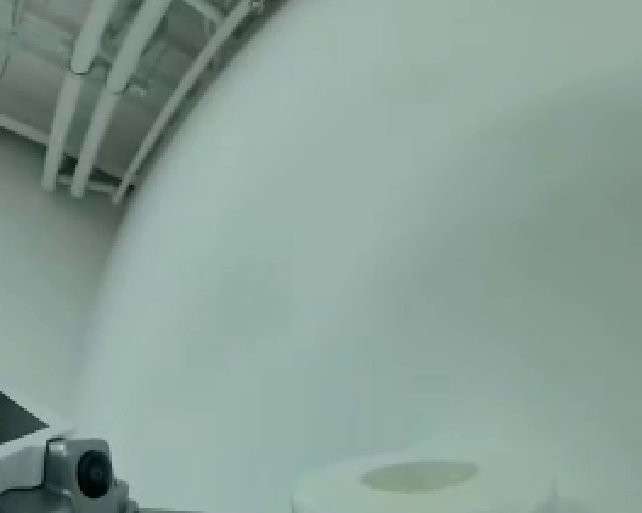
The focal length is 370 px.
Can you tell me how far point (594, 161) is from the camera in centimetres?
17.8

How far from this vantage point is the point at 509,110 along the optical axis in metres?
0.25

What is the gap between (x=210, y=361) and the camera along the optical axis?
0.46 m

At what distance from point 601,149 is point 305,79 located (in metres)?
0.52

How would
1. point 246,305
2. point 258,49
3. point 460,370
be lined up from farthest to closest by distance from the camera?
point 258,49
point 246,305
point 460,370

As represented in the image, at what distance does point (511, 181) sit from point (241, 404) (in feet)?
1.04

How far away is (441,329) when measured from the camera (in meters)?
0.21

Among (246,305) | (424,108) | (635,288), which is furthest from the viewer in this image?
(246,305)

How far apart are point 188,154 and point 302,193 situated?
2.813 feet

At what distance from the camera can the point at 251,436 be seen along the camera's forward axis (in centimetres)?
32.4

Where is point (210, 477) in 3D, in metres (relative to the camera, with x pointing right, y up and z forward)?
(-0.134, -0.233, 0.362)

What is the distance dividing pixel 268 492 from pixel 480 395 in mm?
211

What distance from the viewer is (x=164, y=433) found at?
1.709 ft

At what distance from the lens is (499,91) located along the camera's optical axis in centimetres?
26.3

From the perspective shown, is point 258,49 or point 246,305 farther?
point 258,49

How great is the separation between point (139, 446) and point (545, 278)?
2.352 feet

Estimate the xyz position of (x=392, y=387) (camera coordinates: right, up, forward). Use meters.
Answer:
(0.043, -0.081, 0.217)

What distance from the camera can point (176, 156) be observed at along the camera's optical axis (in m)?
1.34

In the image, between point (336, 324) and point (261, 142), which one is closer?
point (336, 324)

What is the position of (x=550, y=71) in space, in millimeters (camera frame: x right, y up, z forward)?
(155, 145, 234)

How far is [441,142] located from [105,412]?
1090 millimetres

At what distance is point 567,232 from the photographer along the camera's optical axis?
0.17 meters
